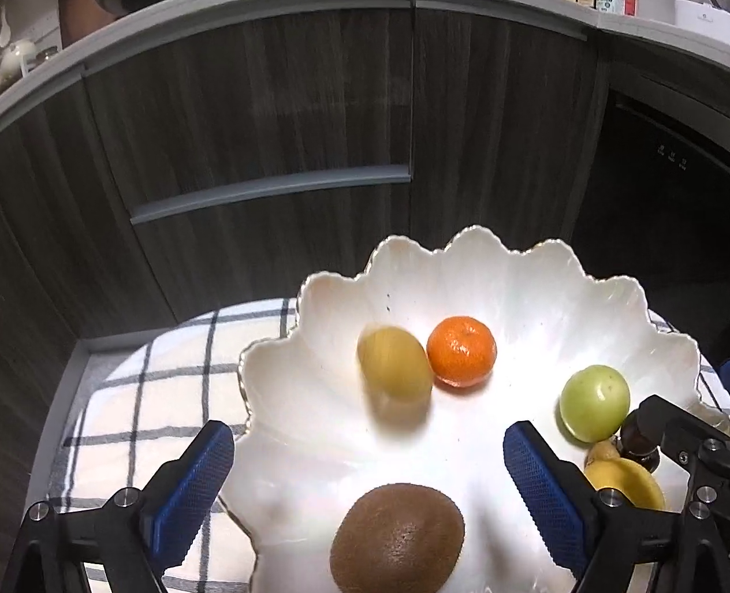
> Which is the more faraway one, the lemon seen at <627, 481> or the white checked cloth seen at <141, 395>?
The white checked cloth.
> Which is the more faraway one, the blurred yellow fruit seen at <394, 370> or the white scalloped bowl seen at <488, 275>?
The white scalloped bowl.
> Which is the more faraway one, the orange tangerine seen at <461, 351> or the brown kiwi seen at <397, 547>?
The orange tangerine.
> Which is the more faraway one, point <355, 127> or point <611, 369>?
Point <355, 127>.
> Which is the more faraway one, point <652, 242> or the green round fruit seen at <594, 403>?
Point <652, 242>.
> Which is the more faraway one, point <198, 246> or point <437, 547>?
Point <198, 246>.
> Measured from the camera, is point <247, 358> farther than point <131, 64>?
No.
